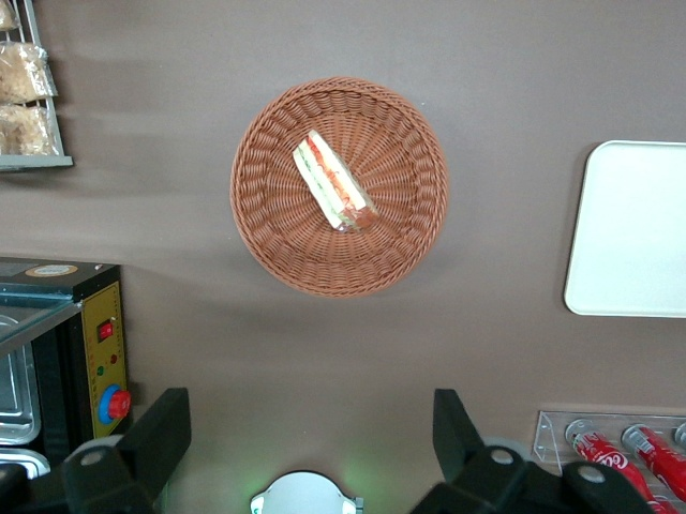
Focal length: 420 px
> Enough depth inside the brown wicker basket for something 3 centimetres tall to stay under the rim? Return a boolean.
True
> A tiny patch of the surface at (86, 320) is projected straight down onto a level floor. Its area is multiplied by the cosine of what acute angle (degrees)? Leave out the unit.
89
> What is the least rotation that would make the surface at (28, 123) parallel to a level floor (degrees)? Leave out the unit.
10
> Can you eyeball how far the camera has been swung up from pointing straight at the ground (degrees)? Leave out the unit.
13
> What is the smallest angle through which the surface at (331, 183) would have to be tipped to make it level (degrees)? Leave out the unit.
40
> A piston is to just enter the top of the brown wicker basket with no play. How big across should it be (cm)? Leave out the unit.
28
